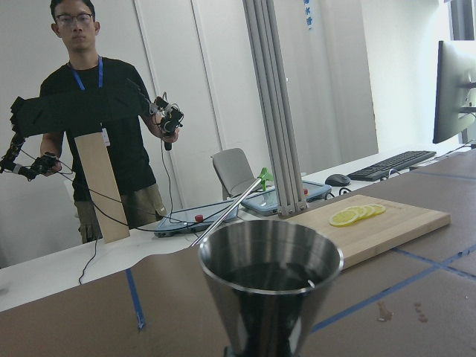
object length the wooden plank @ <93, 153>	15 inches
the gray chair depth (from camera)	89 inches
